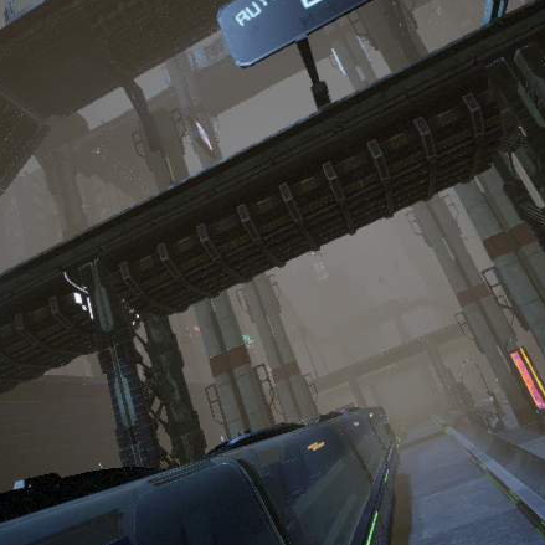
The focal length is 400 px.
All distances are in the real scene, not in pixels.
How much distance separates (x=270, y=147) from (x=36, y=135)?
23.1 metres

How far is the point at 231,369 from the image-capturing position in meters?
21.3

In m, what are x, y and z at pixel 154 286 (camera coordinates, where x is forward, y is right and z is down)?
(12.69, -3.58, 0.49)

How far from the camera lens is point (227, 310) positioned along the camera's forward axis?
22.4 meters

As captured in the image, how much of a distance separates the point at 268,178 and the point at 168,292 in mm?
4748

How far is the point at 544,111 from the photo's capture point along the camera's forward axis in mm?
11091

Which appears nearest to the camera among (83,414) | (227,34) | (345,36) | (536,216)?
(227,34)

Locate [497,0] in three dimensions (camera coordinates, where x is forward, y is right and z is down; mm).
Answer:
(9749, 5391, -6410)

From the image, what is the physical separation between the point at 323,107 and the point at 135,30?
18216 millimetres

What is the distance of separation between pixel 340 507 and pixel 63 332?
34.5ft

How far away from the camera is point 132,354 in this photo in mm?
12121

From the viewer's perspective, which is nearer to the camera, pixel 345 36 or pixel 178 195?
pixel 178 195

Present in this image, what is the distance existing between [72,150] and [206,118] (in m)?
16.6

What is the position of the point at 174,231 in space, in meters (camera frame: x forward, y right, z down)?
(12.29, -2.84, -1.14)

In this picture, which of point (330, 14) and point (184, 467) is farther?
point (184, 467)

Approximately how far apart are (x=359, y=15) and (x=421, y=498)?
29.0m

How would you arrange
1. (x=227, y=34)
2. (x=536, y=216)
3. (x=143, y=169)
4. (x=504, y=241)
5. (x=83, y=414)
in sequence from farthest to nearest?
(x=143, y=169) > (x=83, y=414) > (x=504, y=241) > (x=536, y=216) > (x=227, y=34)

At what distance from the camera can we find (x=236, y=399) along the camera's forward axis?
809 inches

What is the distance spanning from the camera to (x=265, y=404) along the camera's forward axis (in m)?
20.4

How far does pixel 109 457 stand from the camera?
1078 inches

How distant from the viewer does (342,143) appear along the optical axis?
440 inches

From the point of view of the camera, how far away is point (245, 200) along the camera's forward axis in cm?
1191
